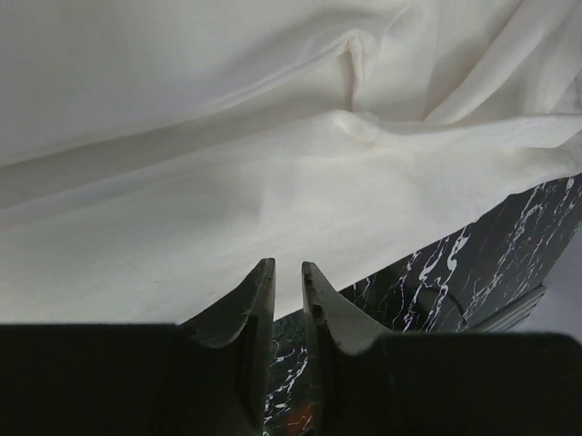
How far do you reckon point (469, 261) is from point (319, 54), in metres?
approx 0.321m

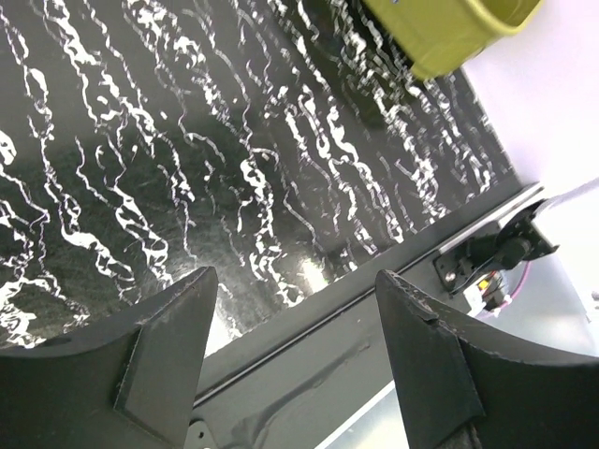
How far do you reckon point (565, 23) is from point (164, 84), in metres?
approx 0.722m

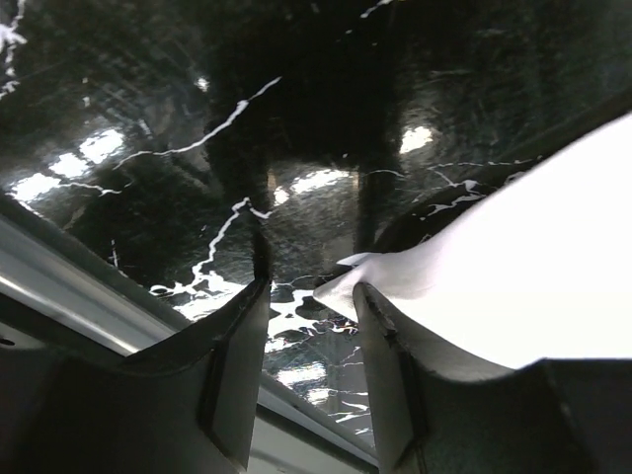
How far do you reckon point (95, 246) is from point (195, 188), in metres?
approx 0.048m

